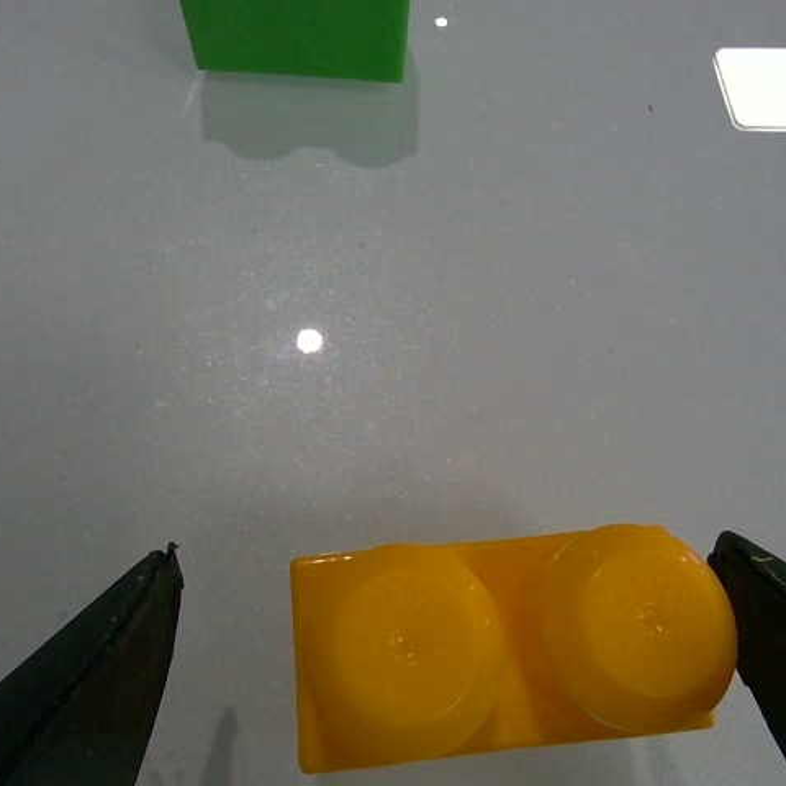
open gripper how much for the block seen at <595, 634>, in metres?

0.028 metres

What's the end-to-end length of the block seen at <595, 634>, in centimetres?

5.7 centimetres

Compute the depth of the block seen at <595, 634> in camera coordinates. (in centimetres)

8.2 centimetres

